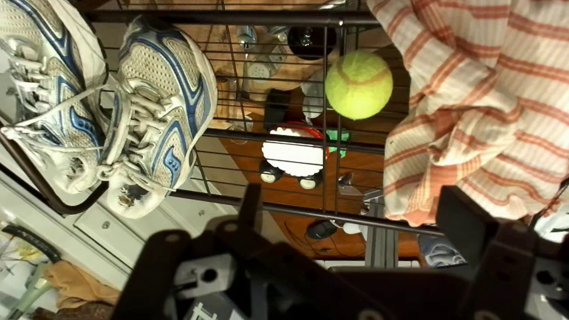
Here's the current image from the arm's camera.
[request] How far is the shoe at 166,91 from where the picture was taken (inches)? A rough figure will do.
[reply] approximately 13 inches
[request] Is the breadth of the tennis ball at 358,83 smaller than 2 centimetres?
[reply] no
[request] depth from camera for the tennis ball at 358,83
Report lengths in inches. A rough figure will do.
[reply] approximately 11 inches
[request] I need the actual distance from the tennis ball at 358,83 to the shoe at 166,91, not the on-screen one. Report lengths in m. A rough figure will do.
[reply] approximately 0.19 metres
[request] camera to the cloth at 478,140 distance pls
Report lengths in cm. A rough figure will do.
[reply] approximately 27 centimetres
